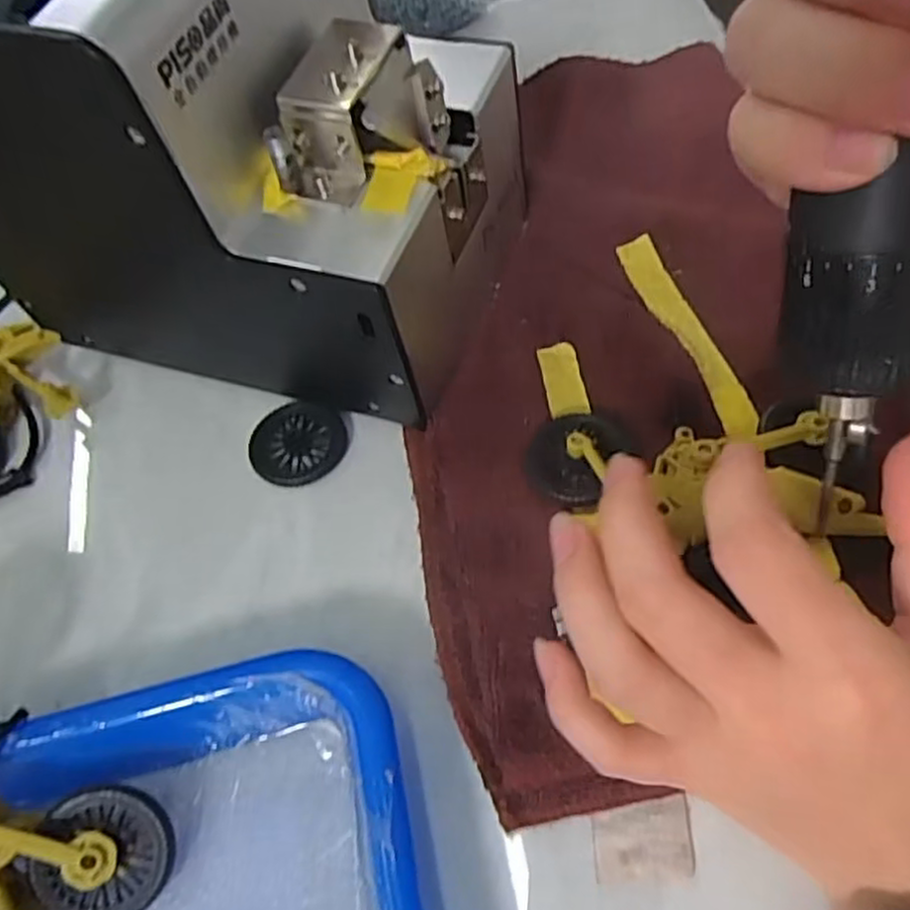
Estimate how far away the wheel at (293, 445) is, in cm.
29.5
